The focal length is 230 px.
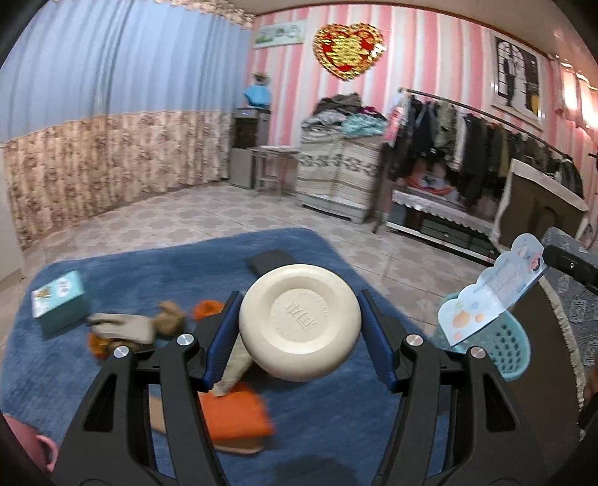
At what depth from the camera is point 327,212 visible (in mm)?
2258

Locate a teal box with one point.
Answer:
[58,301]

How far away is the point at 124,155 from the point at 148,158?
1.023ft

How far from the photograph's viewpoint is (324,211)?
91.73 inches

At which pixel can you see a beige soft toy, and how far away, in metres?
(130, 325), 0.216 metres

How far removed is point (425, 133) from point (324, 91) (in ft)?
4.359

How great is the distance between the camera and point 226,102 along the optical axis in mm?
2506

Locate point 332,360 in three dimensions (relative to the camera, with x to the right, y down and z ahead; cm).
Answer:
(1.4, 5.2, 8.8)

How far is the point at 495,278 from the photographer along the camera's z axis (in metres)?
0.218

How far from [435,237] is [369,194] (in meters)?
0.748

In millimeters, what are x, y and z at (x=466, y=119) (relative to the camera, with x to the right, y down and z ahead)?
(1435, -1010, 1381)

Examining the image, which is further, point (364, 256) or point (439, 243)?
point (439, 243)

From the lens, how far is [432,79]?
1.650 metres

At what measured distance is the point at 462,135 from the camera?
1.395m

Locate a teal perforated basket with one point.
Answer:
[512, 347]

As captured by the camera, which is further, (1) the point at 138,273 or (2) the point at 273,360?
(1) the point at 138,273

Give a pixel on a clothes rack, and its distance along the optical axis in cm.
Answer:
(467, 149), 139.8 cm

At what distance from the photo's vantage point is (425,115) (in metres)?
1.506

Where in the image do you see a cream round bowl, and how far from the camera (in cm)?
[299,329], 9.7 cm

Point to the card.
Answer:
(493, 292)

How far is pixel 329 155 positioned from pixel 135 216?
6.198ft

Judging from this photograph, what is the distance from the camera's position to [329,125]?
6.303 ft

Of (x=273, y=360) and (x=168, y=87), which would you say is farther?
(x=168, y=87)
